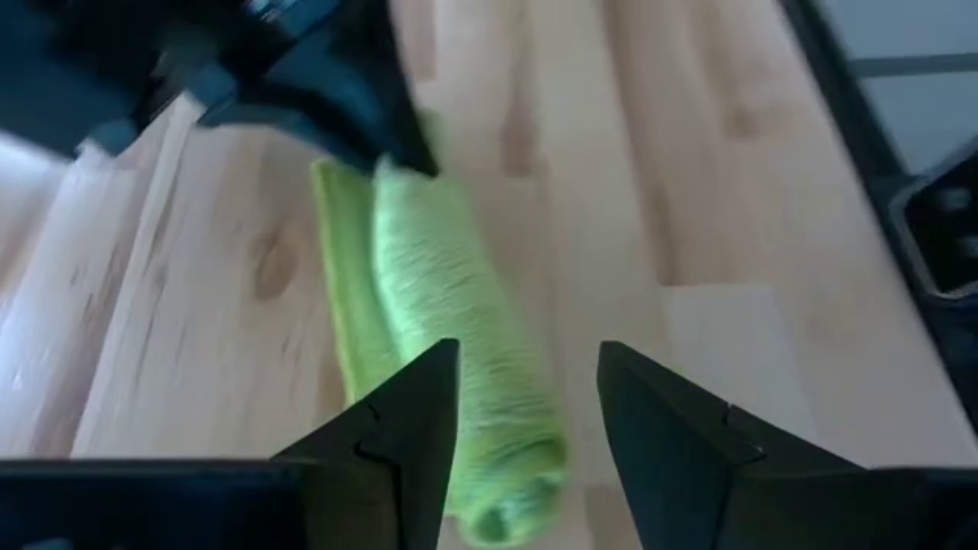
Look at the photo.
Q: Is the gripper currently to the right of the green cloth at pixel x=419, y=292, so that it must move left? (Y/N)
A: Y
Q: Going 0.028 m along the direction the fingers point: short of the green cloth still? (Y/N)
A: Y
